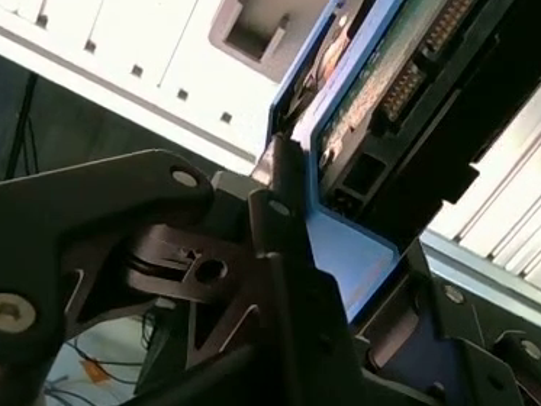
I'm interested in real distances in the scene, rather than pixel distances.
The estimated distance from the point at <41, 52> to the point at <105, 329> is 112.0 cm.
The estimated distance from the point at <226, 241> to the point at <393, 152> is 4.5 cm.
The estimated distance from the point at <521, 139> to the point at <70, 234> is 46.1 cm.
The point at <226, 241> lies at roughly 11.3 cm from the camera.
